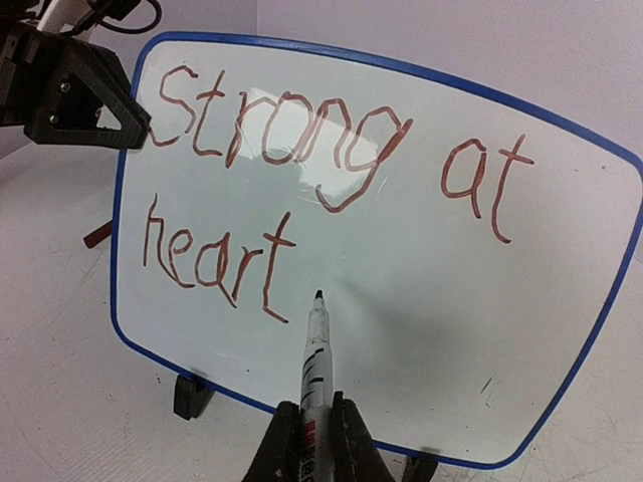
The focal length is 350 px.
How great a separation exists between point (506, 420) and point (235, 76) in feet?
0.812

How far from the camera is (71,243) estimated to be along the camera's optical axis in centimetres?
30.7

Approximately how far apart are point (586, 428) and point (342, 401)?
11.59 inches

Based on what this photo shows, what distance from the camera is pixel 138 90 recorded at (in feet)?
0.568

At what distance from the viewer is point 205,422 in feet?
0.695

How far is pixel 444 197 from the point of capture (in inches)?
5.93

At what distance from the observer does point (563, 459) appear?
0.197m

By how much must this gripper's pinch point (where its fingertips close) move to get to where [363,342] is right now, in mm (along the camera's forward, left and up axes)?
(83, -24, -1)

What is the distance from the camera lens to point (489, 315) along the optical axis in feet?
0.519

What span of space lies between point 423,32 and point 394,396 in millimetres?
534

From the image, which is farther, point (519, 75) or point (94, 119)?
point (519, 75)

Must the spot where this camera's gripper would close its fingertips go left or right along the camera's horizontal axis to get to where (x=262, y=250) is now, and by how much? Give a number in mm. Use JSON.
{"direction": "left", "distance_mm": 29}

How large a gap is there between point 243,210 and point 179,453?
169mm

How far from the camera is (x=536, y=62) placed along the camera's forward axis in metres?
0.377

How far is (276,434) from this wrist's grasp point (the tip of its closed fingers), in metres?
0.023

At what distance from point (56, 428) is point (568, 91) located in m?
0.681

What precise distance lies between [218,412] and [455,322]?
16.9cm

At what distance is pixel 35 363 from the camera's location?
0.216m

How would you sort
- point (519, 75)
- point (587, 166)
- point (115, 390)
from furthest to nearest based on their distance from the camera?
point (519, 75), point (115, 390), point (587, 166)

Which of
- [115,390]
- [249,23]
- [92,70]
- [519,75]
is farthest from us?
[249,23]

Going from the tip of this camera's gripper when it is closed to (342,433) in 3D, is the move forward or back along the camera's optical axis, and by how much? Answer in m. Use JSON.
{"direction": "back", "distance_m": 0.019}

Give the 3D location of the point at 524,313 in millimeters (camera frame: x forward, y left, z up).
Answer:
(153, -109, -36)

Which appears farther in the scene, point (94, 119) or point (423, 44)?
point (423, 44)

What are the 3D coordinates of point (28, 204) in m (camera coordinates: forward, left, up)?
(0.342, 0.368, 0.051)

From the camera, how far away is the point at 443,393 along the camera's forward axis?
17.4 cm

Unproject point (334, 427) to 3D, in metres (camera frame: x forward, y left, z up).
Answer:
(0.080, -0.005, -0.047)
